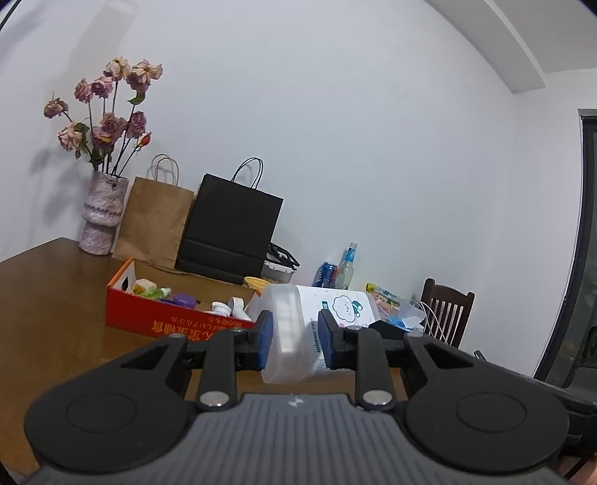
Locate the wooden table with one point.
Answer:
(49, 310)

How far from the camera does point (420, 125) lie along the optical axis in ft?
3.673

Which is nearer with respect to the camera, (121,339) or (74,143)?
(121,339)

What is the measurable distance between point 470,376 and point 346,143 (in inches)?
41.46

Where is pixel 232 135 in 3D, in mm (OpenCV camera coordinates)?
(-216, -377, 860)

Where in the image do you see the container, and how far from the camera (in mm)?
[299, 328], 152 mm

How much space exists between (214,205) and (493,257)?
5.502ft

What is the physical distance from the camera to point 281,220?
97.7cm

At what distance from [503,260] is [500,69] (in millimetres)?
1398

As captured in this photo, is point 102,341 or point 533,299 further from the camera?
point 533,299

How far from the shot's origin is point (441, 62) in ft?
3.666

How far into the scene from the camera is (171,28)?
689 millimetres

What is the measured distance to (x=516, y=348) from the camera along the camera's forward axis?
3.797ft

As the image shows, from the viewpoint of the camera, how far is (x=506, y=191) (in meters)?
1.470

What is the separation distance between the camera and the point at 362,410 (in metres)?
0.056

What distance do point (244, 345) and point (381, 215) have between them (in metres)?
1.100

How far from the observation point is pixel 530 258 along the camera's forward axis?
124.5cm

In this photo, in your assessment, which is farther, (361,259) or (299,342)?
(361,259)

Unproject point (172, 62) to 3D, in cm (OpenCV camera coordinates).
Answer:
(-42.8, -64.0, 72.9)

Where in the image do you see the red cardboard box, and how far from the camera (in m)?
(149, 321), 0.408 m
